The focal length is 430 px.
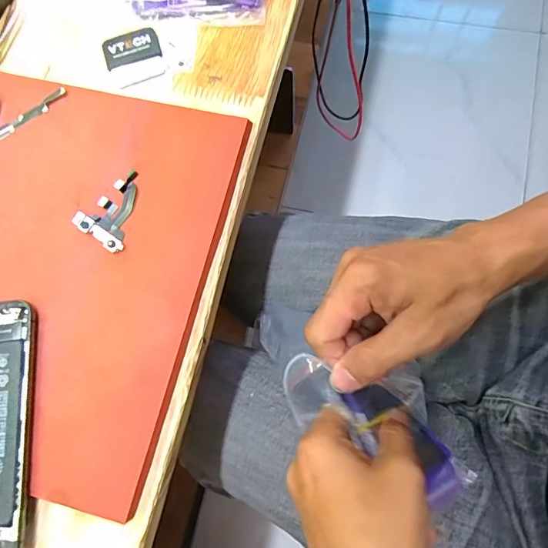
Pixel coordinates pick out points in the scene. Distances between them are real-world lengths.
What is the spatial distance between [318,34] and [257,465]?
0.977m

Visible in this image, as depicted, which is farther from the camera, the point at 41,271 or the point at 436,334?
the point at 41,271

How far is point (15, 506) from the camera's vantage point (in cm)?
22.7

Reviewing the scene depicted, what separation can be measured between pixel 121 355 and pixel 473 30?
1274mm

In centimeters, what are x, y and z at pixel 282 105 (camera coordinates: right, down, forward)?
(1.9, -36.7, 94.1)

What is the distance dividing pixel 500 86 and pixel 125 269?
1.238m

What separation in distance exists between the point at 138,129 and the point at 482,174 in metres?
1.146

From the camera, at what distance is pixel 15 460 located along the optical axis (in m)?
0.233

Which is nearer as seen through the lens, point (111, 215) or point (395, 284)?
point (395, 284)

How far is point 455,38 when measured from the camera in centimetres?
112.3

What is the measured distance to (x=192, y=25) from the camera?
31.2 centimetres

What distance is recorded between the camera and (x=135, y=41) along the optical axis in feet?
1.015

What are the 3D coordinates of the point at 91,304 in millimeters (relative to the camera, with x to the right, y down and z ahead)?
(-107, 18, 254)

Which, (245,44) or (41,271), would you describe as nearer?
(41,271)

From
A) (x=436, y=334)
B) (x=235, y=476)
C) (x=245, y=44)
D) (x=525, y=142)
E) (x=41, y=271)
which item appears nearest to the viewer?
(x=436, y=334)

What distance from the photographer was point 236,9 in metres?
0.309

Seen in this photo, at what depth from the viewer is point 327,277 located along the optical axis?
38.6cm

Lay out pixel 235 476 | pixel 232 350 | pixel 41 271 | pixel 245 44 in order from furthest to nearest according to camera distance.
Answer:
pixel 232 350, pixel 235 476, pixel 245 44, pixel 41 271

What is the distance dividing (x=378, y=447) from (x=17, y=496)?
0.673 feet

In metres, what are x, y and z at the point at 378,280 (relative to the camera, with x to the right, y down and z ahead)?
(0.057, 0.004, 0.235)

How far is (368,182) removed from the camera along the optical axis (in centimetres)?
126.9

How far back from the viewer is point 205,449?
378 mm
